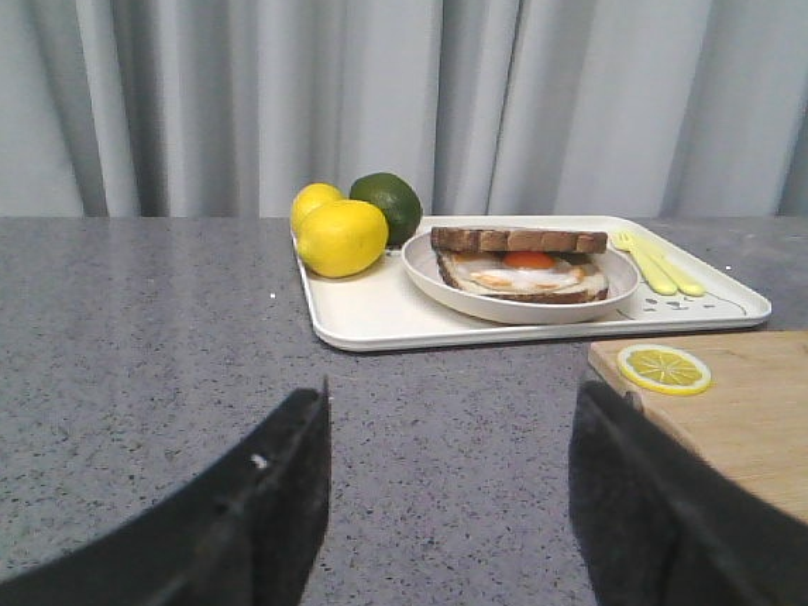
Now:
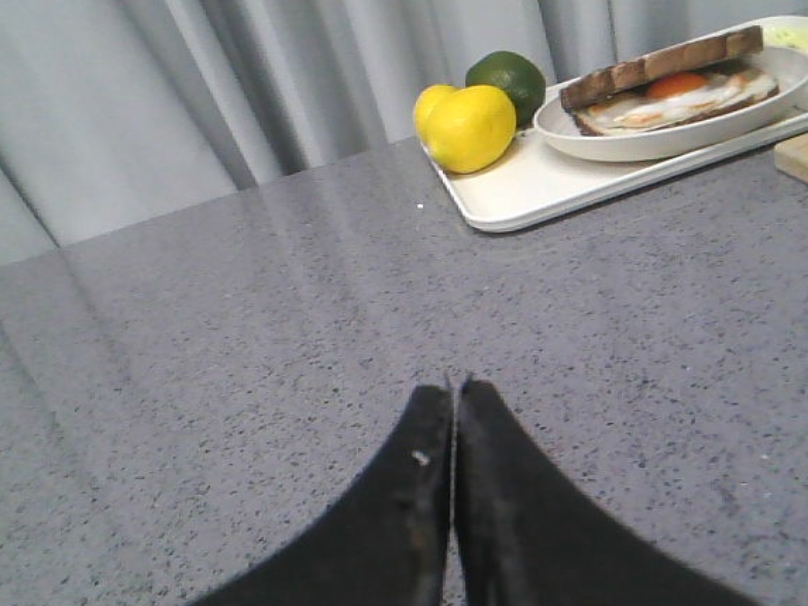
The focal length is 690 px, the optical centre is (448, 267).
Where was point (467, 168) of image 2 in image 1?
[329, 273]
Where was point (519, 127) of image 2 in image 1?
[388, 246]
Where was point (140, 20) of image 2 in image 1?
[42, 22]
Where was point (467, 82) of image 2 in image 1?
[351, 194]
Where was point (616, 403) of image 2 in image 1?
[401, 559]
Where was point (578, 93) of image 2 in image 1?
[447, 239]
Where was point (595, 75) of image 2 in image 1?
[466, 233]
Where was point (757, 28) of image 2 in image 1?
[604, 235]
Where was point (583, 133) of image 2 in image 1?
[441, 275]
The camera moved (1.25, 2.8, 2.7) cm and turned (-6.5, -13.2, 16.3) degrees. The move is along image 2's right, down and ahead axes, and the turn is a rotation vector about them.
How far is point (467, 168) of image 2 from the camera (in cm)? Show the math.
In image 1: (329, 273)
Lens distortion: small
Without the rotation = (329, 273) rotated by (6.5, 13.2, -16.3) degrees = (482, 206)
Parallax in y = 206 − 168 = 38 px
Pixels from centre = 206 − 267 = -61 px
Depth = (focal length × move down − pixels from centre × move ahead) / parallax = (690 × 2.8 − (-61) × 2.7) / 38 = (1932 − (-164.7)) / 38 = 2096.7 / 38 = 55.2 cm
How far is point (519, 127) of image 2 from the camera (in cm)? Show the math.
In image 1: (388, 246)
Lens distortion: small
Without the rotation = (388, 246) rotated by (6.5, 13.2, -16.3) degrees = (531, 163)
Parallax in y = 163 − 127 = 36 px
Pixels from centre = 163 − 267 = -104 px
Depth = (focal length × move down − pixels from centre × move ahead) / parallax = (690 × 2.8 − (-104) × 2.7) / 36 = (1932 − (-280.8)) / 36 = 2212.8 / 36 = 61.5 cm
